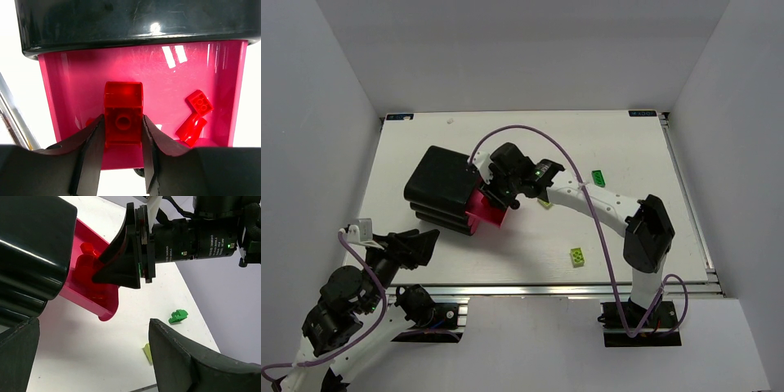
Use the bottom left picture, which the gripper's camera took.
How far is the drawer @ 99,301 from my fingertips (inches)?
9.1
